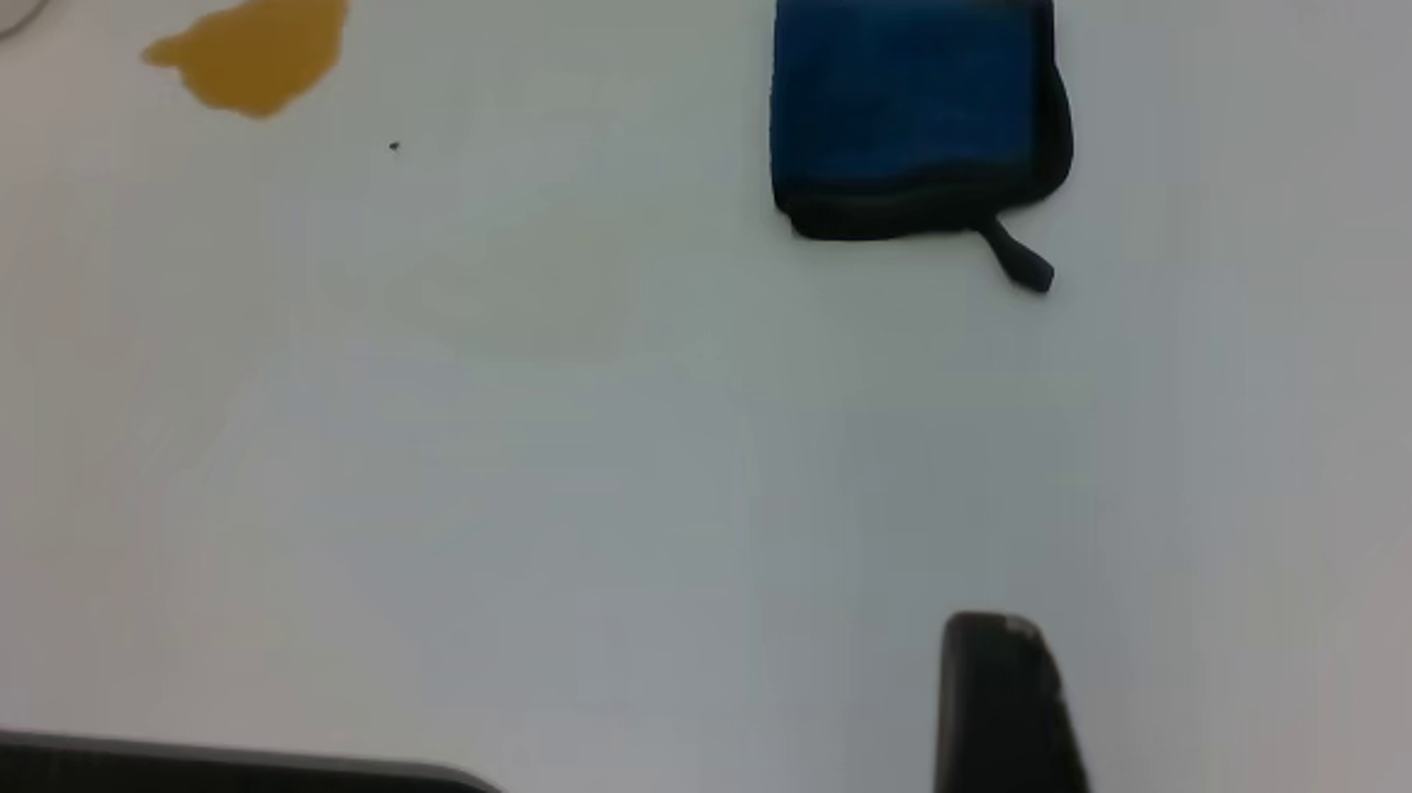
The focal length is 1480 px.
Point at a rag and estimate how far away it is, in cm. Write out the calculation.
Position in the image: (916, 103)
Edges: (769, 135), (1071, 143)
Span in the image = √((1071 − 769)² + (143 − 135)²) = 302 px
Actual span ≈ 11.8 cm
Depth = focal length × actual span / span in the image = 1480 × 11.8 / 302 = 57.8 cm
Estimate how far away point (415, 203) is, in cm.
57.9
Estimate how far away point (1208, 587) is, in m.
0.492
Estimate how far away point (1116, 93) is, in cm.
60.0
